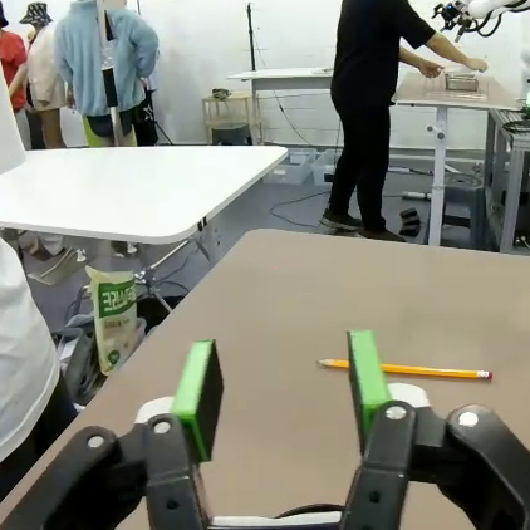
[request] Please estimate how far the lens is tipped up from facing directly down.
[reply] 59°
